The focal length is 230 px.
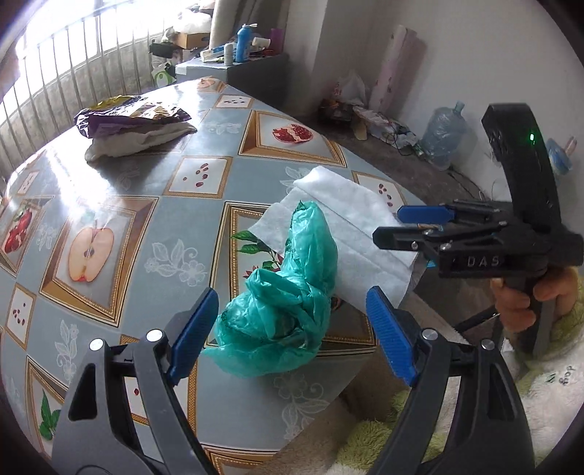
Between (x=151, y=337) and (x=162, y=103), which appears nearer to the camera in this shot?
(x=151, y=337)

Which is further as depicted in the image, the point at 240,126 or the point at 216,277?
the point at 240,126

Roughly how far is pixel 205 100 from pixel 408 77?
1570 millimetres

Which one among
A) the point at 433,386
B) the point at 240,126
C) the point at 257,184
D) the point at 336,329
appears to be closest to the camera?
the point at 433,386

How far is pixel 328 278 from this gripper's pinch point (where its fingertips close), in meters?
0.023

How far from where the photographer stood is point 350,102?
1.312 metres

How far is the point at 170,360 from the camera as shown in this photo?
6.1 centimetres

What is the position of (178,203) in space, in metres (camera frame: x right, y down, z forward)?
(-0.114, -0.029, 0.201)

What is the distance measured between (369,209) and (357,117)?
1263mm

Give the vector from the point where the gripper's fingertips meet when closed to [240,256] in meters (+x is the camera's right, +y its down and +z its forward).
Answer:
(-0.043, -0.015, 0.050)

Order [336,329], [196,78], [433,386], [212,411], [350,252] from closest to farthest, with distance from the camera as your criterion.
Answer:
[433,386] < [212,411] < [336,329] < [350,252] < [196,78]

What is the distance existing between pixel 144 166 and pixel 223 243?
16.1 centimetres

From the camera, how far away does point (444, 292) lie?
2.389 feet

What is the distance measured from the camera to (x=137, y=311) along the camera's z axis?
137mm

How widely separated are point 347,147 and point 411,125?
74.6 centimetres

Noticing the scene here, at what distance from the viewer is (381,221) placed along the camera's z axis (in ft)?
0.710

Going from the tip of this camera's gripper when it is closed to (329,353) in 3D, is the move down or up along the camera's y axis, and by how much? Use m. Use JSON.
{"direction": "down", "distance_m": 0.052}

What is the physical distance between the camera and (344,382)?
0.435 ft

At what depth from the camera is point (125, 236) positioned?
170 millimetres

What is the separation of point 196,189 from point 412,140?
4.666 feet

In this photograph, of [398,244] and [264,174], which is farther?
[264,174]

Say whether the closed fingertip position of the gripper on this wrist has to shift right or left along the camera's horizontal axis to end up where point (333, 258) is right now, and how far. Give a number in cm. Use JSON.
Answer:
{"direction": "right", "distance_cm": 2.5}

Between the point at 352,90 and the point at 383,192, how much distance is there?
1.433 meters

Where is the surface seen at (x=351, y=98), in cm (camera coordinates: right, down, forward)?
(40.5, -93.5, 132.4)

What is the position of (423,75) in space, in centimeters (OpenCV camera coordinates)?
(91.8, -111.3, 108.8)

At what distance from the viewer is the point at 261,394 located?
4.77 inches

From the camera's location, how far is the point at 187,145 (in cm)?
25.5
